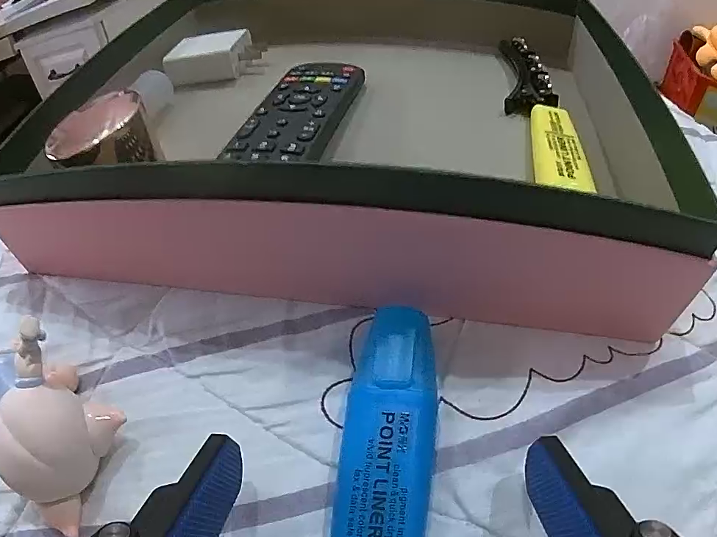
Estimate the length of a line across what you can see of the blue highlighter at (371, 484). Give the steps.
True span: about 2.5 cm
Endpoints: (335, 480), (431, 493)
Span in pixels = sqrt((431 - 335)^2 + (493 - 480)^2) = 97 px
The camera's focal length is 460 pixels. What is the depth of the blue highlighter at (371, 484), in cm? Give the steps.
Depth = focal length * true span / span in pixels = 460 * 2.5 / 97 = 11.9 cm
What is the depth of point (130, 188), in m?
0.122
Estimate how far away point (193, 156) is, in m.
0.202
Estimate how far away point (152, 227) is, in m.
0.135
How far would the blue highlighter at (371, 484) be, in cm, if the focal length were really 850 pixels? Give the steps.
Depth = focal length * true span / span in pixels = 850 * 2.5 / 97 = 21.9 cm
